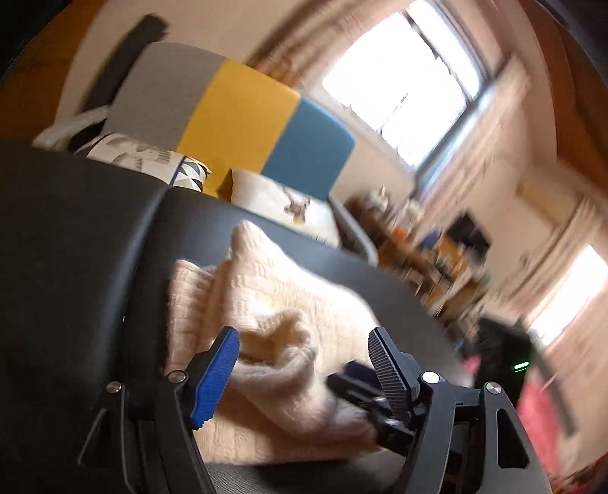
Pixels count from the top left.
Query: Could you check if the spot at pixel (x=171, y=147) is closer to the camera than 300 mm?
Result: No.
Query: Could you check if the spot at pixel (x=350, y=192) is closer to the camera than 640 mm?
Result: No.
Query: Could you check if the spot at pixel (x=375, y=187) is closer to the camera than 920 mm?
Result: No.
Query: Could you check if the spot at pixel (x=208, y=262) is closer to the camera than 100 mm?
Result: No.
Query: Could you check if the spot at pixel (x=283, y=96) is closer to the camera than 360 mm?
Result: No.
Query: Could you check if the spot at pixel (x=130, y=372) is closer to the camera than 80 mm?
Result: No.
